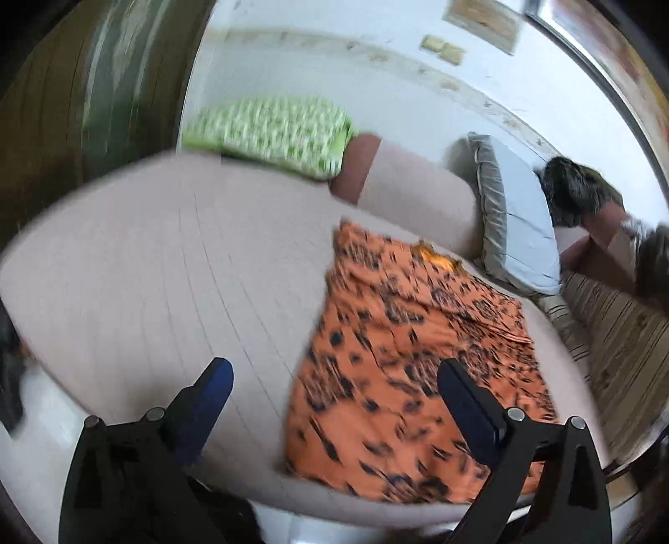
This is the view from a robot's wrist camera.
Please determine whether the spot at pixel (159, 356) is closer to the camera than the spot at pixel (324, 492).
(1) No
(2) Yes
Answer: 1
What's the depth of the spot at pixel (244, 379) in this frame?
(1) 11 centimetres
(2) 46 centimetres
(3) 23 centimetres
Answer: 3
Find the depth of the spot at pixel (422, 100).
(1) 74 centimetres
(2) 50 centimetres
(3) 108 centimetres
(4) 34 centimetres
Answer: 1
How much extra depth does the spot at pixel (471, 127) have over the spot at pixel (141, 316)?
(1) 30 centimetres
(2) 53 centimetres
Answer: 2
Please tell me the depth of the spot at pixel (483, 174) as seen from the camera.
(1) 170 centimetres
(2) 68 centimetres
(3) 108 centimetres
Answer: 2
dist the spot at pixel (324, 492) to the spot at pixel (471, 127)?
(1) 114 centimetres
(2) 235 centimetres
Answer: 1
